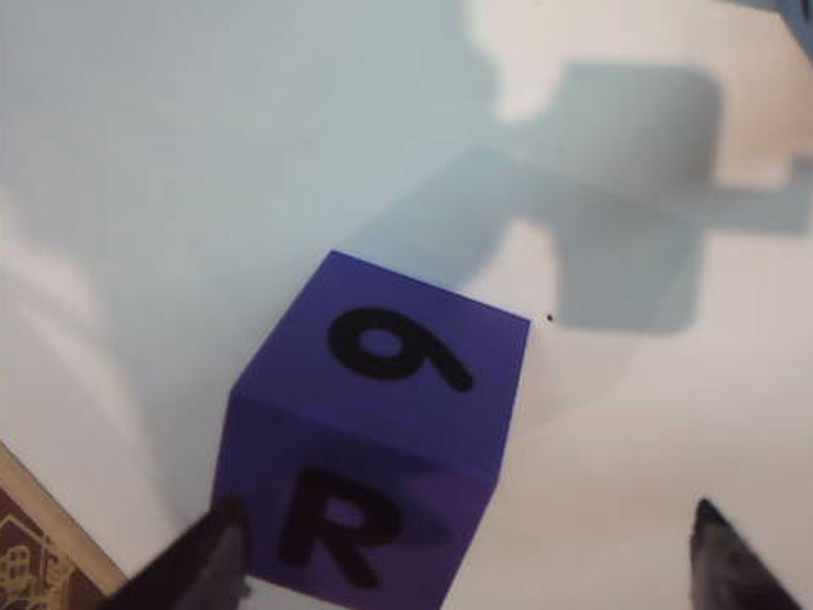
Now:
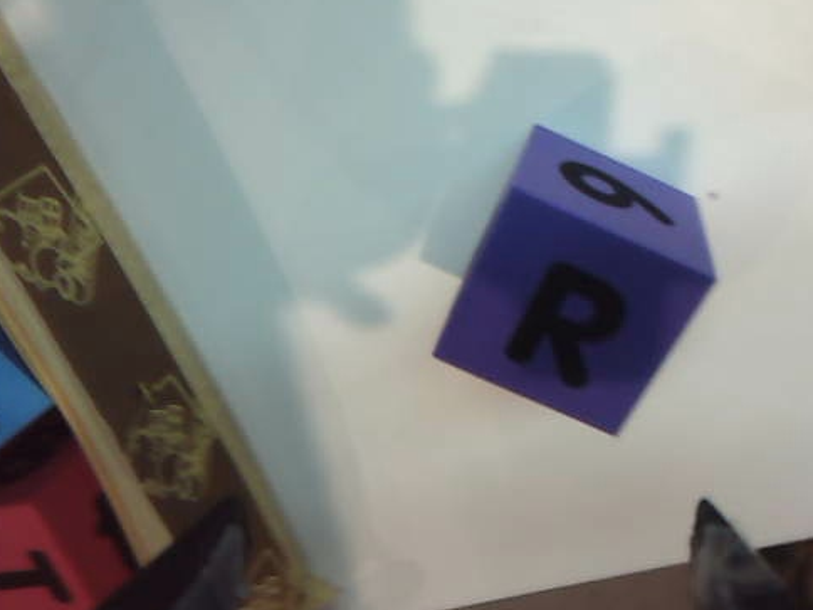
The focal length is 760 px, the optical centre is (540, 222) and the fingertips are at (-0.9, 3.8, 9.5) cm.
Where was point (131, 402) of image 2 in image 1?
out of view
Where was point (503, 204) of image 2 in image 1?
[229, 409]
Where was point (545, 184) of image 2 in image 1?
[287, 378]
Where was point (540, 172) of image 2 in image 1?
[293, 352]
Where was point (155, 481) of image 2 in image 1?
out of view
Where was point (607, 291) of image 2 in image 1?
[372, 494]
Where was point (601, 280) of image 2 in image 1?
[361, 483]
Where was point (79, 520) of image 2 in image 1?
out of view
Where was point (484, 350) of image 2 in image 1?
[255, 552]
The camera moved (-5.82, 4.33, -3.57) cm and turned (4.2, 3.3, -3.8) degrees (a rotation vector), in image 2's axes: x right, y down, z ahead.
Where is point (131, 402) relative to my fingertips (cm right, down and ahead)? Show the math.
Same point in image 1: out of view, so can't triangulate
Depth by eye ≈ 22.8 cm
Right of the camera ≈ -12.1 cm
Down from the camera ≈ 5.4 cm
Offset = (right, down, depth) − fingertips = (-12.1, 5.4, 22.8) − (-0.9, 3.8, 9.5) = (-11.2, 1.6, 13.3) cm
Between the fingers? no
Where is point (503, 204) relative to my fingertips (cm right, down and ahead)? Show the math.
Same point in image 1: (229, 409)
Lens distortion: small
Without the rotation = (229, 409) rotated by (-4.2, -3.3, 3.8) degrees = (155, 451)
Shift in x = 155 − 503 = -348 px
Pixels from centre = 155 − 540 = -385 px
Depth = (focal length × move right − pixels from centre × move ahead) ÷ shift = (760 × (-5.82) − (-385) × (-3.57)) ÷ (-348) = (-4423.2 − 1374.45) ÷ (-348) = -5797.65 ÷ (-348) = 16.7 cm
Right of the camera = (x − centre x) × depth ÷ focal length = (503 − 540) × 16.7 ÷ 760 = -0.8 cm
Down from the camera = (y − centre y) × depth ÷ focal length = (204 − 222) × 16.7 ÷ 760 = -0.4 cm
Offset = (right, down, depth) − fingertips = (-0.8, -0.4, 16.7) − (-0.9, 3.8, 9.5) = (0.1, -4.2, 7.2) cm
Between the fingers? no
